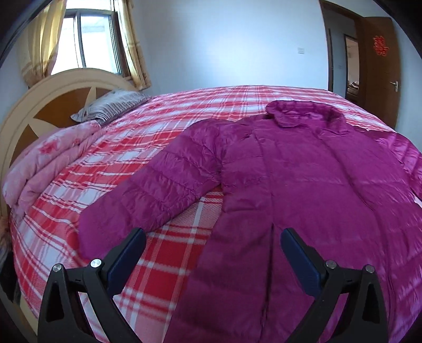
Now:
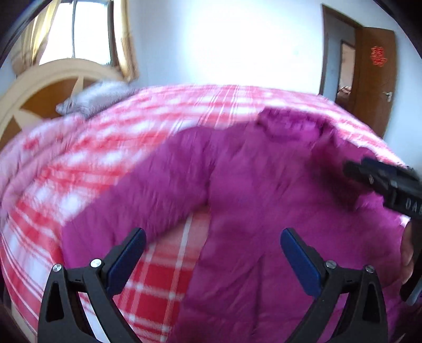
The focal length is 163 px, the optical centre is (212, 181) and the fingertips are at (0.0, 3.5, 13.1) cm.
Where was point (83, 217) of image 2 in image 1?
[100, 205]
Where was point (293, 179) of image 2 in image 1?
[301, 161]
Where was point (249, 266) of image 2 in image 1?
[259, 240]
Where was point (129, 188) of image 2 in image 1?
[145, 177]
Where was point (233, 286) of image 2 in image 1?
[242, 260]
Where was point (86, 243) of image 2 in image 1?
[102, 227]
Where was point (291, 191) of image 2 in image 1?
[299, 172]
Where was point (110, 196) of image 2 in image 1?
[126, 185]
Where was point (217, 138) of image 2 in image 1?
[227, 129]
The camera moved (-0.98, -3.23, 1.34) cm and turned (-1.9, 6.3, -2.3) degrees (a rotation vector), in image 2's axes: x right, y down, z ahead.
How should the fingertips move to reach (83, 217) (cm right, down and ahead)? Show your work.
Match in image 1: (100, 205)
Lens distortion: too large to triangulate
Estimated depth ≈ 18.9 cm
Right of the camera ≈ -20.0 cm
Down from the camera ≈ 5.5 cm
From the fingertips = (right, down, depth) − fingertips = (-20.0, 5.5, 18.9) − (0.0, 3.5, 13.1) = (-20.0, 2.0, 5.8) cm
Between the fingers? no
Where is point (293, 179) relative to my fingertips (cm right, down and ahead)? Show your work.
Match in image 1: (301, 161)
Lens distortion: too large to triangulate
Estimated depth ≈ 24.0 cm
Right of the camera ≈ 13.2 cm
Down from the camera ≈ -0.4 cm
From the fingertips = (right, down, depth) − fingertips = (13.2, -0.4, 24.0) − (0.0, 3.5, 13.1) = (13.2, -3.9, 10.9) cm
Between the fingers? no
